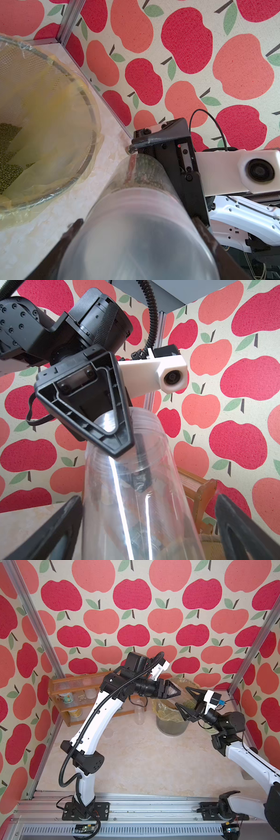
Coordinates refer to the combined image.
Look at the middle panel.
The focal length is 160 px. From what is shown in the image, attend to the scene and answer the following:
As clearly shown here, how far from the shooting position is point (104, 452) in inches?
3.51

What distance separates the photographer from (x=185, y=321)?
2.545 ft

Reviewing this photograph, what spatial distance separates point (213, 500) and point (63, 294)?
95.2 centimetres

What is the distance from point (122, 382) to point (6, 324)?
0.542ft

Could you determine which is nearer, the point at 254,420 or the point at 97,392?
the point at 97,392

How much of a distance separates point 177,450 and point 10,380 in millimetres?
735

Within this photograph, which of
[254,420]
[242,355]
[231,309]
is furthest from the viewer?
[231,309]

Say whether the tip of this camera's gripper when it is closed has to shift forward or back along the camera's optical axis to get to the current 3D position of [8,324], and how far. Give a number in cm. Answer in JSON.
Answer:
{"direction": "forward", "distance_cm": 7.9}

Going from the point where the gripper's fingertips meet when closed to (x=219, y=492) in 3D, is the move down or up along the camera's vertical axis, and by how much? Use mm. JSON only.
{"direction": "down", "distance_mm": 192}

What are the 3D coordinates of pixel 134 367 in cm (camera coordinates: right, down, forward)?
(-0.5, -4.7, 15.0)

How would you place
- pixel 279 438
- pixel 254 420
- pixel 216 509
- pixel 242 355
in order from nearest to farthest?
pixel 216 509 < pixel 279 438 < pixel 254 420 < pixel 242 355

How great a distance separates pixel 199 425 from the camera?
65.0 centimetres

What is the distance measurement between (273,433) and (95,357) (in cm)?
53.4

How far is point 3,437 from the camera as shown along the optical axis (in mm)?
639

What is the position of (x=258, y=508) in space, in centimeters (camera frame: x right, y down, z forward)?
(35.0, 24.2, 45.1)

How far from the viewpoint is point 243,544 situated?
0.229 feet

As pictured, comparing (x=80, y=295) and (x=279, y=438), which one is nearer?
(x=279, y=438)

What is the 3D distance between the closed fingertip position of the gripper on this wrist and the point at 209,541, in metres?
0.258

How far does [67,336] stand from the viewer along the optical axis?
19.3 cm

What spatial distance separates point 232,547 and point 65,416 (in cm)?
11.5

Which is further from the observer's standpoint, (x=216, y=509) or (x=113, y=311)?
(x=113, y=311)

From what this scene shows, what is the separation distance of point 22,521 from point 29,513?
0.038m

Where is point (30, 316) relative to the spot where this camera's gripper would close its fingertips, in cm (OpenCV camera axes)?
(-12.4, -15.2, 7.5)

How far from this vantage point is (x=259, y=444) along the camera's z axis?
46.5cm

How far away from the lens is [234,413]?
536 millimetres

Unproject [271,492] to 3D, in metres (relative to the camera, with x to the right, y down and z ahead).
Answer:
(0.372, 0.189, 0.430)

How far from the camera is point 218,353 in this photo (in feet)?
1.998
